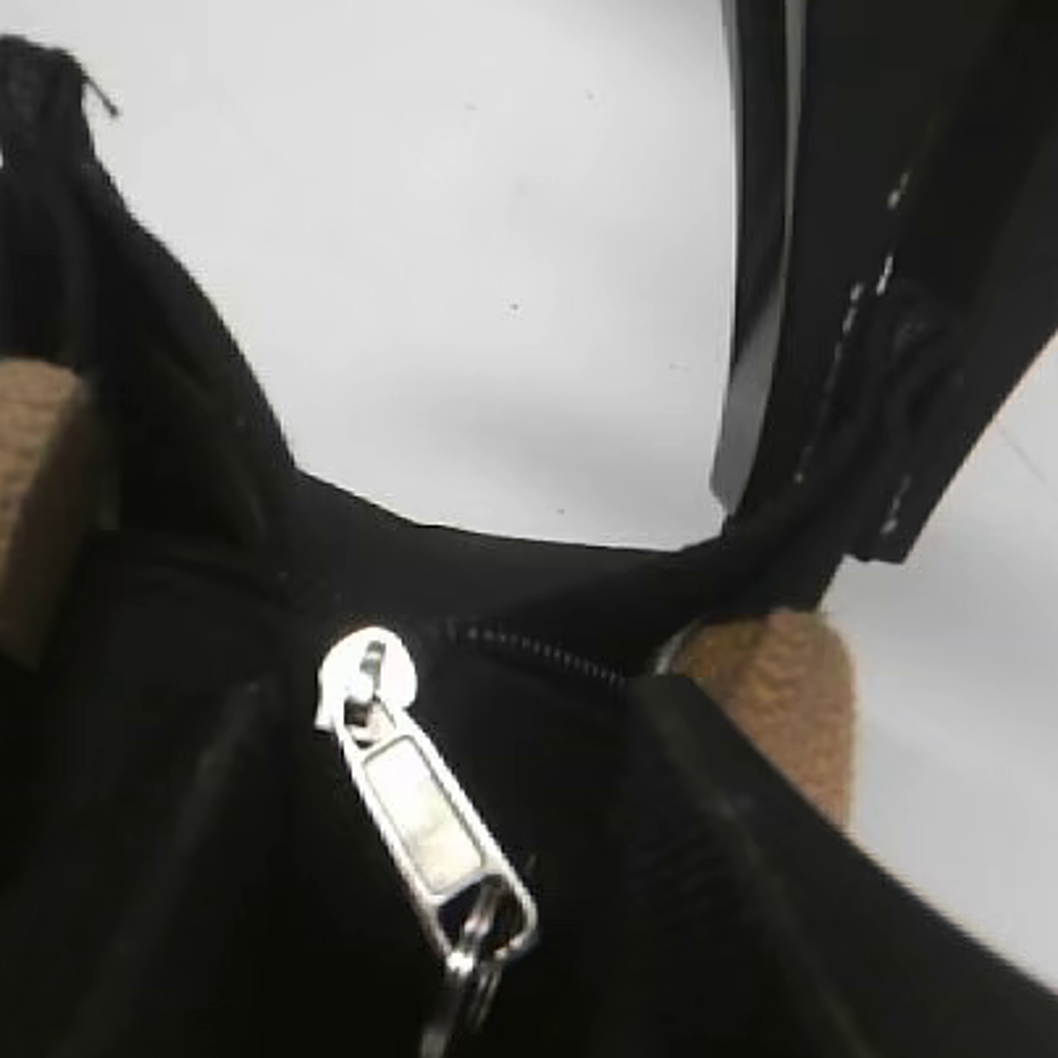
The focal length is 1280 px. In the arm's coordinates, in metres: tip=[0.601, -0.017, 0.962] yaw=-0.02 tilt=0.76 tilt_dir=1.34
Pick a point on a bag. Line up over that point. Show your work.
Bag: at (339, 854)
Going straight down, the gripper lands at: (452, 795)
Error right in the image: about -0.010 m
Error up in the image: about -0.005 m
Image right, in the arm's axes = (cos(yaw), sin(yaw)) = (cos(-0.02), sin(-0.02)) = (1.000, -0.020)
Image up, in the arm's axes = (-sin(yaw), cos(yaw)) = (0.020, 1.000)
Move = error right * image right + error up * image up = -0.010 * (1.000, -0.020) + (-0.005) * (0.020, 1.000) = (-0.010, -0.005) m
New position = tip + move = (0.601, -0.017) + (-0.010, -0.005) = (0.591, -0.022) m
Distance to move = sqrt((-0.010)^2 + (-0.005)^2) = 0.011 m
Lined up already (within 0.02 m)? 0.011 < 0.02, so yes
